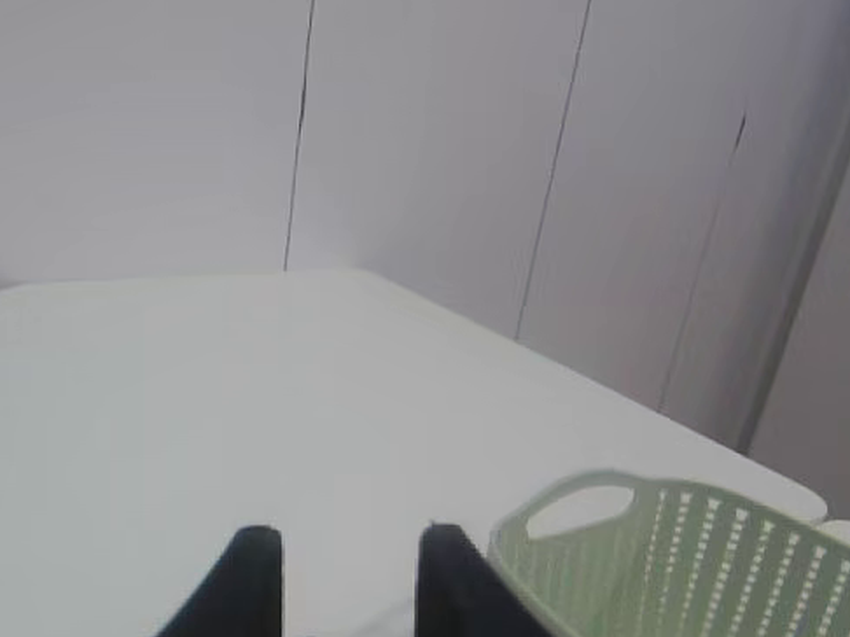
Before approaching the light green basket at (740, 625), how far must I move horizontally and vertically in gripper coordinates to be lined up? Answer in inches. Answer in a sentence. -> In the gripper frame, pointing the fingers straight at the light green basket at (740, 625) calls for a shift of 7.0 in to the right and 6.9 in down.
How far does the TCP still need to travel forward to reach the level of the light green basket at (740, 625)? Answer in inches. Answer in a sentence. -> Measured along the approach axis, the fingertips are short of the light green basket at (740, 625) by 8.6 in.
